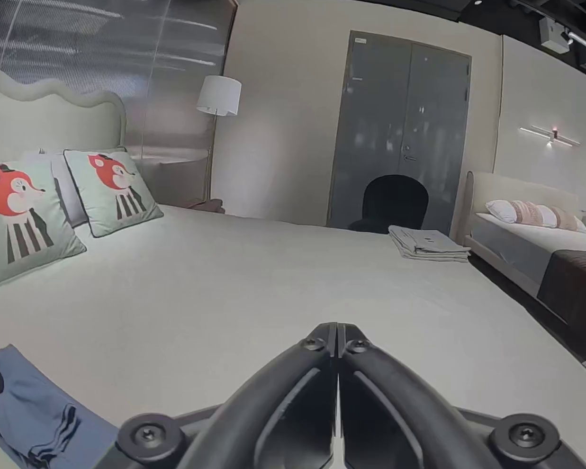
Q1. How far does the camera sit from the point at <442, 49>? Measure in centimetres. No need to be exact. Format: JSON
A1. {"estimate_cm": 218}

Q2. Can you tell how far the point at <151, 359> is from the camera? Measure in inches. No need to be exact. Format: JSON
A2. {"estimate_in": 16}

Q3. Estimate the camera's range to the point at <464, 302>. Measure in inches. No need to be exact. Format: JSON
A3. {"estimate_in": 25}

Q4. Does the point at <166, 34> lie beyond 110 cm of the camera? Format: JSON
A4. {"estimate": true}

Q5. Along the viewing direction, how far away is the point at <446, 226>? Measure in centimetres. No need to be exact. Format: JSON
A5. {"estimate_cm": 277}

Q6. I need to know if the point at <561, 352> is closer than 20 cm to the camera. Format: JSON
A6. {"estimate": false}

